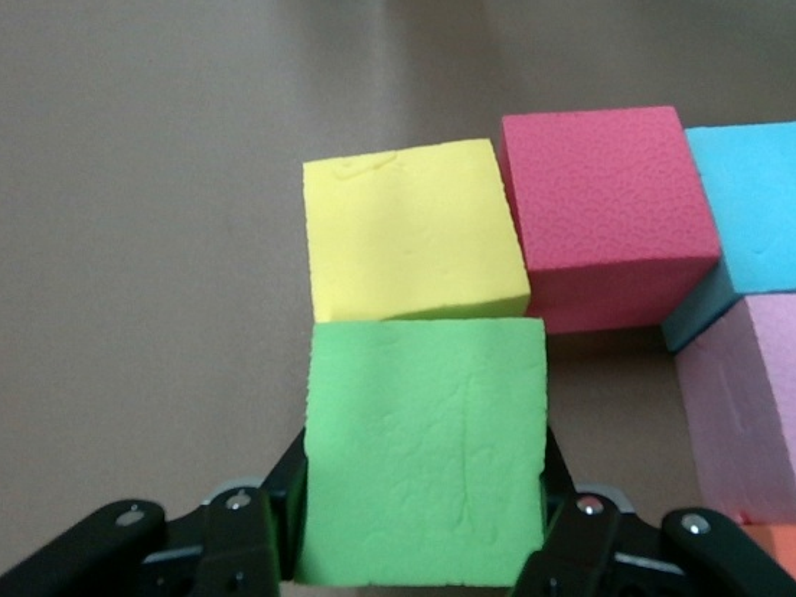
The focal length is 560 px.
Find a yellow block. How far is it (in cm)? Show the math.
Location: (411, 231)
Edges: (307, 242), (514, 226)
Span in pixels = √((514 - 307)² + (242 - 226)²) = 208 px
Real span ≈ 6.2 cm
Distance = focal length · real span / span in pixels = 560 · 6.2 / 208 = 16.7 cm
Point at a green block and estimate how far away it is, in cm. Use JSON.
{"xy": [426, 450], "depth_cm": 12.9}
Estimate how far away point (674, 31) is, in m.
0.291
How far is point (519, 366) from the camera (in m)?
0.137
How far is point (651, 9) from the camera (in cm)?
29.8
